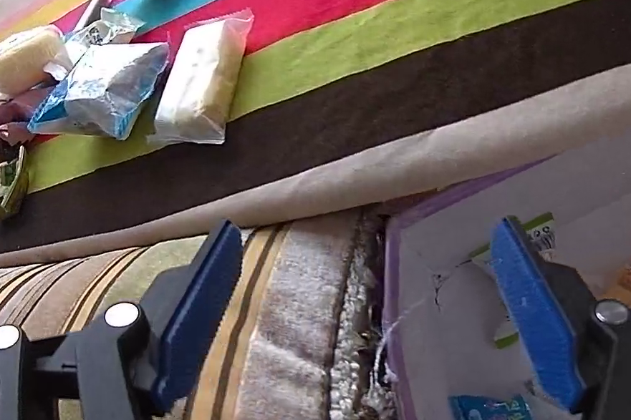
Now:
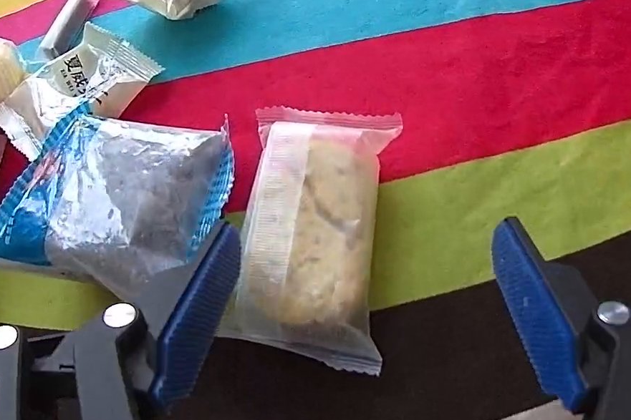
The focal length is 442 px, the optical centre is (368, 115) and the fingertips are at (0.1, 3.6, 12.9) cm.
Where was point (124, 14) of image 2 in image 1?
[128, 1]
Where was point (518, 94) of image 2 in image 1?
out of view
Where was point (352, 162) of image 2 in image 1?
[221, 36]
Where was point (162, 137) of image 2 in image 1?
[132, 47]
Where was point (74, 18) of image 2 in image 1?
[96, 9]
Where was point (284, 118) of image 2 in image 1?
[196, 26]
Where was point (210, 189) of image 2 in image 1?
[155, 69]
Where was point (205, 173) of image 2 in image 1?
[154, 63]
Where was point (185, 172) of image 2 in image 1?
[142, 61]
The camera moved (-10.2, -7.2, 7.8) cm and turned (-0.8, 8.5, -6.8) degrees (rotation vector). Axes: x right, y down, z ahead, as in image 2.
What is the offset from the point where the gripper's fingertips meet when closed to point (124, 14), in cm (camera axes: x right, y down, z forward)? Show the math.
In image 1: (128, 1)
Lens distortion: too large to triangulate
Depth by eye ≈ 22.1 cm
Right of the camera ≈ -14.0 cm
Down from the camera ≈ -5.8 cm
From the fingertips = (right, down, depth) − fingertips = (-14.0, -5.8, 22.1) − (0.1, 3.6, 12.9) = (-14.1, -9.4, 9.2) cm
Would closing now pinch that exact spot? no
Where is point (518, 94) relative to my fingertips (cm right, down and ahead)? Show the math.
In image 1: out of view, so can't triangulate
Depth by eye ≈ 16.8 cm
Right of the camera ≈ 6.0 cm
Down from the camera ≈ -0.9 cm
From the fingertips = (right, down, depth) − fingertips = (6.0, -0.9, 16.8) − (0.1, 3.6, 12.9) = (5.9, -4.5, 3.9) cm
Would closing now pinch that exact spot? no
